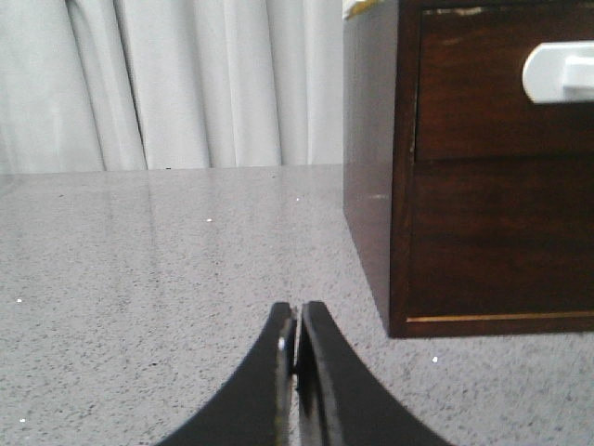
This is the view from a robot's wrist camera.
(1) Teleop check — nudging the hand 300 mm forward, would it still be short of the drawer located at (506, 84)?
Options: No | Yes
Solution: No
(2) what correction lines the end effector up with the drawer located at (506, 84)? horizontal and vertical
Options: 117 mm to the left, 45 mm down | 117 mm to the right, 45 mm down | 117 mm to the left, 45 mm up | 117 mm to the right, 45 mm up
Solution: 117 mm to the right, 45 mm up
